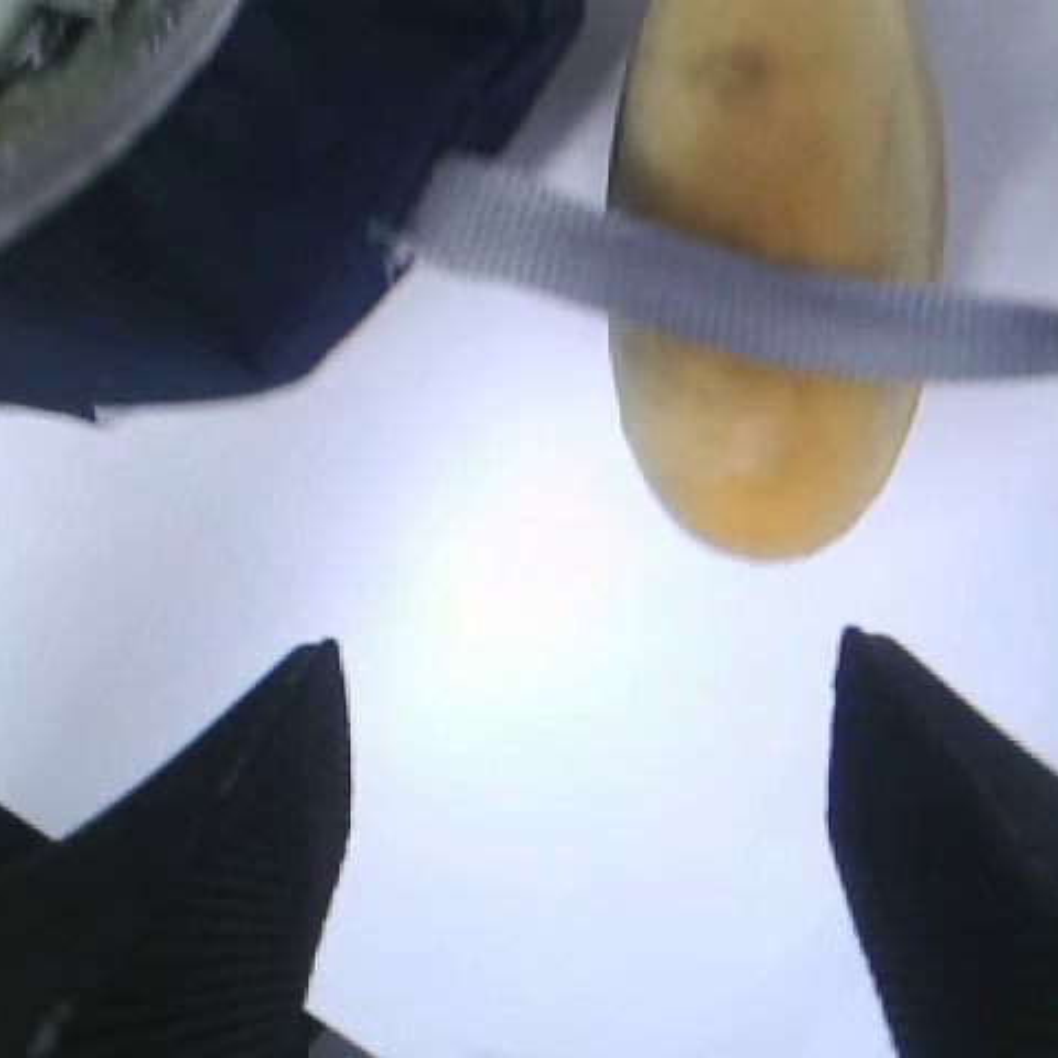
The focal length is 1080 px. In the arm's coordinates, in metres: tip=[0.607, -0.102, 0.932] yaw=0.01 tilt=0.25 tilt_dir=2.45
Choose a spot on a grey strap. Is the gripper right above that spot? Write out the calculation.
Grey strap: at (486, 221)
Going straight down, the gripper lands at: (661, 510)
Error right in the picture ≈ -0.022 m
Error up in the picture ≈ 0.052 m
Picture right, in the arm's axes = (cos(yaw), sin(yaw)) = (cos(0.01), sin(0.01)) = (1.000, 0.010)
Picture up, in the arm's axes = (-sin(yaw), cos(yaw)) = (-0.010, 1.000)
Move = error right × picture right + error up × picture up = -0.022 × (1.000, 0.010) + 0.052 × (-0.010, 1.000) = (-0.023, 0.052) m
Goal = tip + move = (0.607, -0.102) + (-0.023, 0.052) = (0.584, -0.050) m
Distance to move = √((-0.023)² + 0.052²) = 0.057 m
Lined up (within 0.02 m)? 0.057 ≥ 0.02, so no
